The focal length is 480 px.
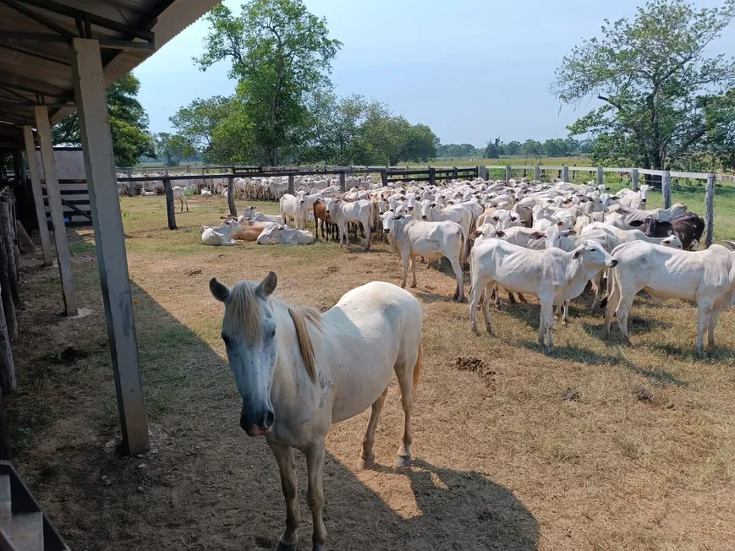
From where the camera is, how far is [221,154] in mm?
50955

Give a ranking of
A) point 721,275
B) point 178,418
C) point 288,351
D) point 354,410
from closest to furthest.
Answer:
1. point 288,351
2. point 354,410
3. point 178,418
4. point 721,275

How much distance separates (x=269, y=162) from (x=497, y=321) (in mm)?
39810

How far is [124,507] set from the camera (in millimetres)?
4080

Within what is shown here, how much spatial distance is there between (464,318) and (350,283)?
3.15m

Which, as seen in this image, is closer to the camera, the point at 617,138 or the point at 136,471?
the point at 136,471

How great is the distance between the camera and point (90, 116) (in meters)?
4.30

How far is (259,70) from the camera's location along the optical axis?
41242 millimetres

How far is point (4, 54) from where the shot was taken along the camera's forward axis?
5.62m

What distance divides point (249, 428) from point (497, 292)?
7584 mm

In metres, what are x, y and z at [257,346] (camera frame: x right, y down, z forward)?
(-0.63, 0.41, 2.72)

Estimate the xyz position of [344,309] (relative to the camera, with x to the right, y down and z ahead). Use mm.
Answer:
(-200, 300, 4187)

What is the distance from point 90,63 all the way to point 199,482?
395 centimetres

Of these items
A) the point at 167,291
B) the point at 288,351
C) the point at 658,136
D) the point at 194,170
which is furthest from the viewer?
the point at 194,170

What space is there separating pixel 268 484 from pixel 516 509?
7.22ft

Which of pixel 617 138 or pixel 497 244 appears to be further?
pixel 617 138

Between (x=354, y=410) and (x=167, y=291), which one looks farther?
(x=167, y=291)

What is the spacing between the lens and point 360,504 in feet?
13.7

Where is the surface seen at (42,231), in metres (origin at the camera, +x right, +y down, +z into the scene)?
(-8.00, -1.07, 11.78)

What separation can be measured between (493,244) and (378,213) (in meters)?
8.34

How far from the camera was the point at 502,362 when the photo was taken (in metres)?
6.95

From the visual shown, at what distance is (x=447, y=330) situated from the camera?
813 centimetres

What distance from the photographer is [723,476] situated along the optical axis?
4.46 metres
